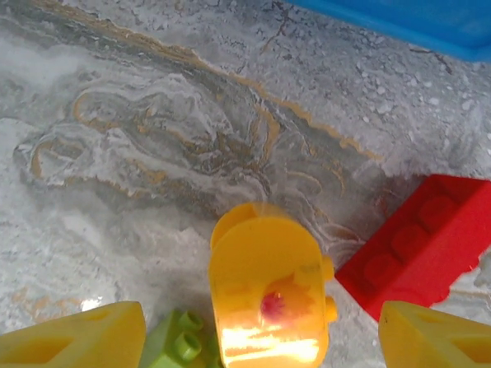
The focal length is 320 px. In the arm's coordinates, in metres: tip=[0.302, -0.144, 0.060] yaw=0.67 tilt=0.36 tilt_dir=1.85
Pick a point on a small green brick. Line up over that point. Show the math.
Small green brick: pixel (180, 364)
Spot straight below the gripper: (255, 300)
Gap right in the picture ~ -0.025 m
Gap up in the picture ~ -0.024 m
Picture right, in the arm's axes = (cos(yaw), sin(yaw)) = (cos(0.67), sin(0.67)) = (0.784, 0.621)
Picture up, in the arm's axes = (-sin(yaw), cos(yaw)) = (-0.621, 0.784)
Move = gap right * picture right + gap up * picture up = -0.025 * (0.784, 0.621) + (-0.024) * (-0.621, 0.784) = (-0.005, -0.034) m
Target = tip + move = (0.302, -0.144) + (-0.005, -0.034) = (0.297, -0.178) m
Length of the move = sqrt((-0.005)**2 + (-0.034)**2) = 0.034 m
Lined up before the move (within 0.02 m)? 0.034 >= 0.02, so no
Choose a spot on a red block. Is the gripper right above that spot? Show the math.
Red block: pixel (432, 240)
Spot straight below the gripper: (255, 300)
Gap right in the picture ~ 0.063 m
Gap up in the picture ~ 0.017 m
Picture right, in the arm's axes = (cos(yaw), sin(yaw)) = (cos(0.67), sin(0.67)) = (0.784, 0.621)
Picture up, in the arm's axes = (-sin(yaw), cos(yaw)) = (-0.621, 0.784)
Move = gap right * picture right + gap up * picture up = 0.063 * (0.784, 0.621) + 0.017 * (-0.621, 0.784) = (0.039, 0.052) m
Target = tip + move = (0.302, -0.144) + (0.039, 0.052) = (0.341, -0.092) m
Length of the move = sqrt(0.039**2 + 0.052**2) = 0.065 m
Lined up (within 0.02 m)? 0.065 >= 0.02, so no
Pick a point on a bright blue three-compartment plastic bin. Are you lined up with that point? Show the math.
Bright blue three-compartment plastic bin: pixel (475, 30)
Spot straight below the gripper: (255, 300)
Gap right in the picture ~ 0.060 m
Gap up in the picture ~ 0.081 m
Picture right, in the arm's axes = (cos(yaw), sin(yaw)) = (cos(0.67), sin(0.67)) = (0.784, 0.621)
Picture up, in the arm's axes = (-sin(yaw), cos(yaw)) = (-0.621, 0.784)
Move = gap right * picture right + gap up * picture up = 0.060 * (0.784, 0.621) + 0.081 * (-0.621, 0.784) = (-0.003, 0.101) m
Target = tip + move = (0.302, -0.144) + (-0.003, 0.101) = (0.299, -0.043) m
Length of the move = sqrt((-0.003)**2 + 0.101**2) = 0.101 m
Lined up (within 0.02 m)? 0.101 >= 0.02, so no
